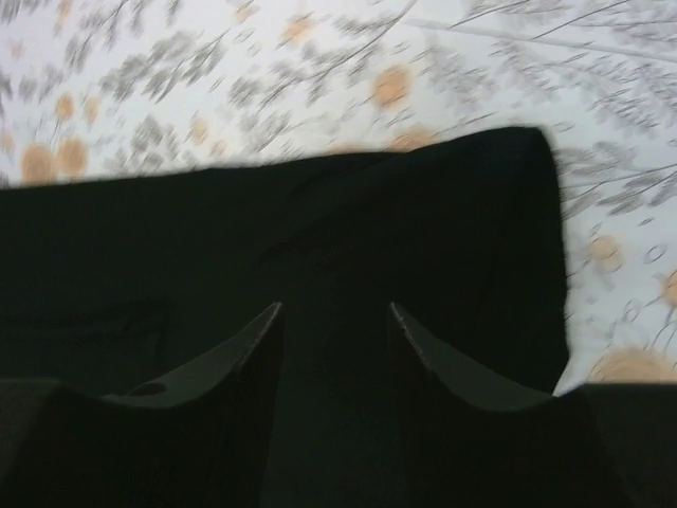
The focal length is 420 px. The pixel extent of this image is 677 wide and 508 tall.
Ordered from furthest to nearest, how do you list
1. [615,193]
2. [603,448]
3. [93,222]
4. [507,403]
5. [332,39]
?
[93,222]
[332,39]
[615,193]
[507,403]
[603,448]

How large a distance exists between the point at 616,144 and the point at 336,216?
0.142 m

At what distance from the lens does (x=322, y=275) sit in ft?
0.835

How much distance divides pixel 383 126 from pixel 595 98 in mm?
102

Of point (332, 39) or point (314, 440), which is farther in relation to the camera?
point (314, 440)

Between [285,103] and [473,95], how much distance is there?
108 mm

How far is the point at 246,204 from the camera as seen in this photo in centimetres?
26.5

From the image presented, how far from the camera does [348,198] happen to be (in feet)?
0.777

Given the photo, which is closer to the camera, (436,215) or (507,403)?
(507,403)

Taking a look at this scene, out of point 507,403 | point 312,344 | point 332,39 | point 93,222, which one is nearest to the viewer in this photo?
point 507,403

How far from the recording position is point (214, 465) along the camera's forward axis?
69mm

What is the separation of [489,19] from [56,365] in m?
0.416

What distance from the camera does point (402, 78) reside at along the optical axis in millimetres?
221

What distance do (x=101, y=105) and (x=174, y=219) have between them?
0.338 ft

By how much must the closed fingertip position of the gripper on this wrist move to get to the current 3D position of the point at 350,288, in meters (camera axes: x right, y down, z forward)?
(0.008, -0.002, 0.100)

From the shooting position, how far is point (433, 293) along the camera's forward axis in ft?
0.748

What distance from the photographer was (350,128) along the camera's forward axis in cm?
23.5

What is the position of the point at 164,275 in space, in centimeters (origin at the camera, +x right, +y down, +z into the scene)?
(-12.6, 1.2, 30.0)

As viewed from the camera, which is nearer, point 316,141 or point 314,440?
point 316,141

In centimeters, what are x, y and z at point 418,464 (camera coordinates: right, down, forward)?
(1.8, 4.6, 9.3)

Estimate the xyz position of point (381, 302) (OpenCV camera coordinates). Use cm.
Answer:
(2.5, 2.5, 24.3)

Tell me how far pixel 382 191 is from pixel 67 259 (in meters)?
0.269

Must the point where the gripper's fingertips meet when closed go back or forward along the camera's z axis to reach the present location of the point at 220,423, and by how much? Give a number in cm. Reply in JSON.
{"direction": "back", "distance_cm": 7.7}

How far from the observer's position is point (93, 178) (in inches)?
12.28

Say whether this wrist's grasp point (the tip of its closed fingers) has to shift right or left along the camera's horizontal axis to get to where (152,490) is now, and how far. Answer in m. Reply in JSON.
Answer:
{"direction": "left", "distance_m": 0.023}

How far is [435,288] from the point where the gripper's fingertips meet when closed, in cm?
9.5

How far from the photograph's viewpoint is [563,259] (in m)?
0.205
